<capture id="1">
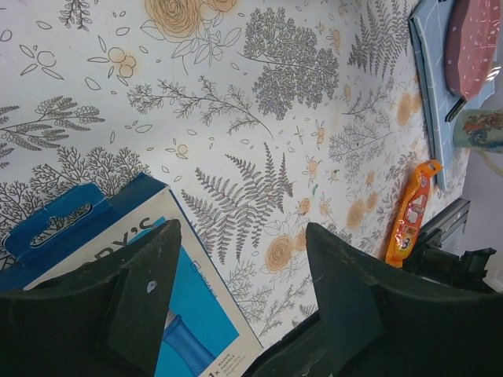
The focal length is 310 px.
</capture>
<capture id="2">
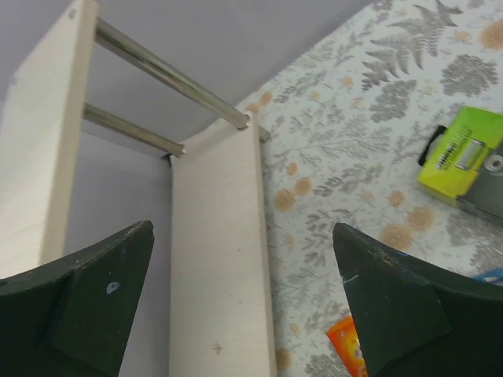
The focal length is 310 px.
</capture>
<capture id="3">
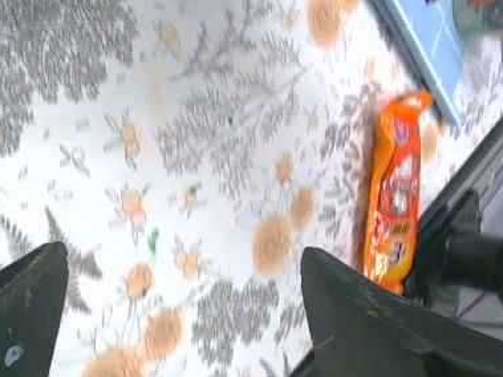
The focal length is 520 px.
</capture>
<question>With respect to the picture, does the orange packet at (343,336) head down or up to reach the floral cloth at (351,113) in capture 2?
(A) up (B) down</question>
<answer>A</answer>
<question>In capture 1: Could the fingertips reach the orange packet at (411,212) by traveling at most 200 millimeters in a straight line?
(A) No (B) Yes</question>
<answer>A</answer>
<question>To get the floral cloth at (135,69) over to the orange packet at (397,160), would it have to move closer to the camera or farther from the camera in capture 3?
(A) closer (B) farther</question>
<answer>B</answer>
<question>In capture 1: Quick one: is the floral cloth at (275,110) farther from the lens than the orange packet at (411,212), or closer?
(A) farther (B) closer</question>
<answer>B</answer>
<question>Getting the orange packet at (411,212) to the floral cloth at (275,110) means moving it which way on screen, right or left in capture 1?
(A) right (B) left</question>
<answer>B</answer>
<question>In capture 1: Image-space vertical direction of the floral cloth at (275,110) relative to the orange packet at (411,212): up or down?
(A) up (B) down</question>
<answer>A</answer>
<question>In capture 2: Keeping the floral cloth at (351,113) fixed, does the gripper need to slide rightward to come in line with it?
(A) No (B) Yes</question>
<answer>B</answer>
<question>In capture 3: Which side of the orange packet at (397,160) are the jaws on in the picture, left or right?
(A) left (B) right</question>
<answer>A</answer>
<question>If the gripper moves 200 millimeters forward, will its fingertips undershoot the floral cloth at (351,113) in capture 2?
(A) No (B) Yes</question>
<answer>B</answer>
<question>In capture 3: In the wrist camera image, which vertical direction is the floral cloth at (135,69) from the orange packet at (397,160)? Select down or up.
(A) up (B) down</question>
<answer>A</answer>
